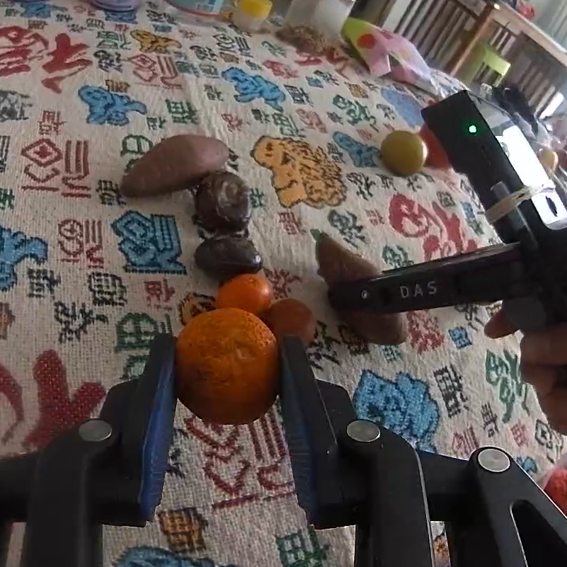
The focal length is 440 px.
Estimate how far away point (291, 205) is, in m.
0.35
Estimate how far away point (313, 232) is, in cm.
34.4
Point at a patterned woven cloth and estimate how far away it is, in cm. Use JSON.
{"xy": [43, 282], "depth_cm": 24.0}
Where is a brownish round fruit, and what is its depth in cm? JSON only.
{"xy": [228, 366], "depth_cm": 10.6}
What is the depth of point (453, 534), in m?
0.06
